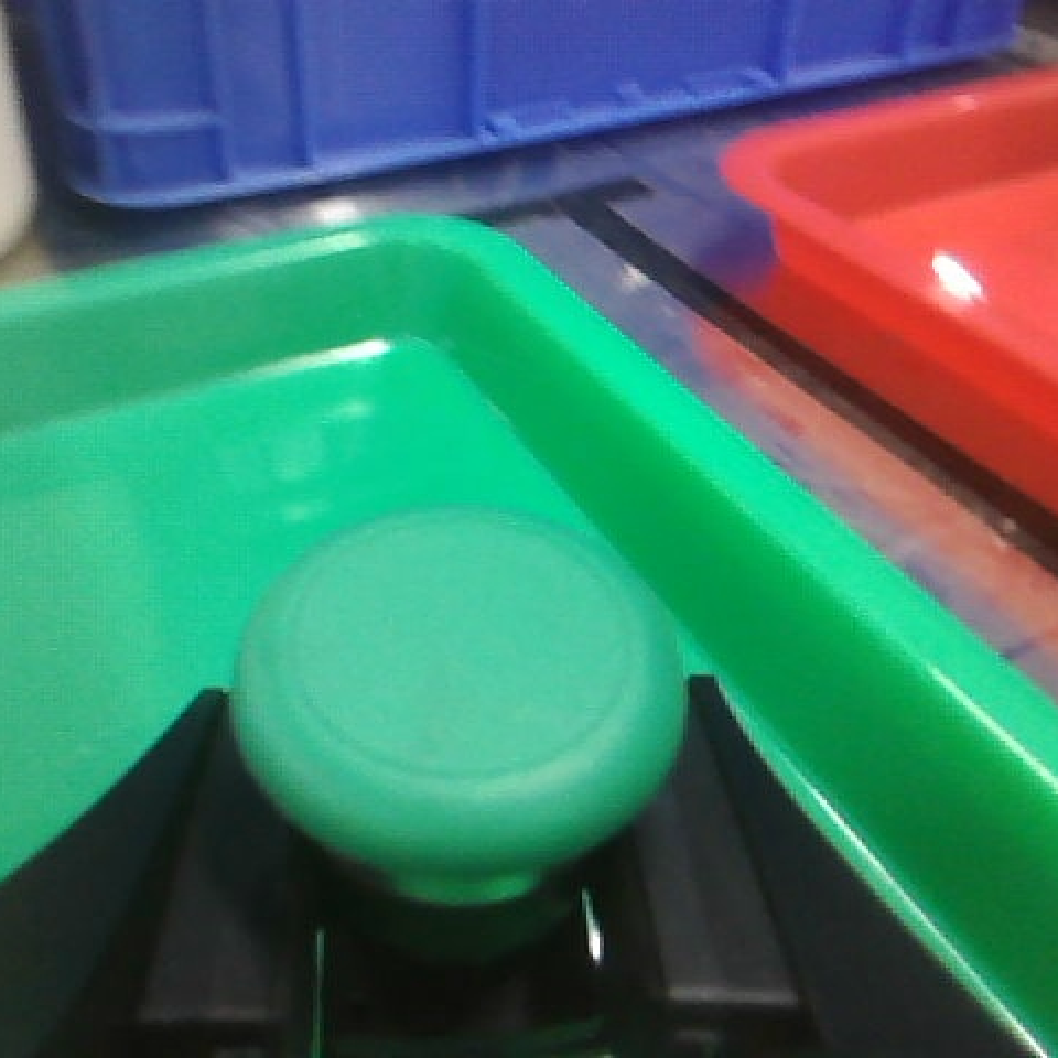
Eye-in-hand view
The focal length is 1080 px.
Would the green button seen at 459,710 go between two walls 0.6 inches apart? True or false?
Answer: false
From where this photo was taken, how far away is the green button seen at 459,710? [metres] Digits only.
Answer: 0.081
